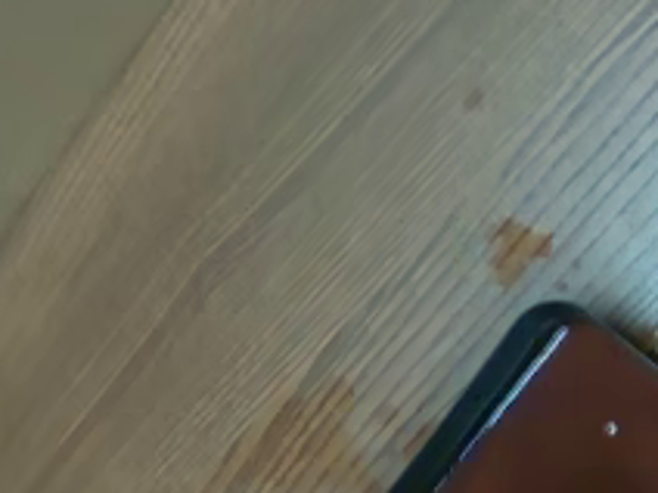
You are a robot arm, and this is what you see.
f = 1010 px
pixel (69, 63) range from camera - 672 millimeters
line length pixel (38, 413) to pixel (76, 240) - 130 millimeters
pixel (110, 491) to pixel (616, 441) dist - 344 millimeters
